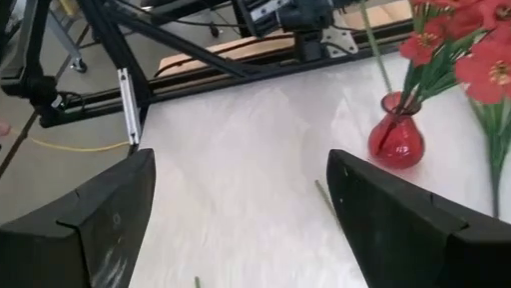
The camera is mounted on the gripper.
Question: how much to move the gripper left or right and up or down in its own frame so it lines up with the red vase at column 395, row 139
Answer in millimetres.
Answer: Right by 228 mm and down by 128 mm

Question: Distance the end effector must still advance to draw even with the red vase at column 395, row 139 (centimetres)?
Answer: Around 28.3 cm

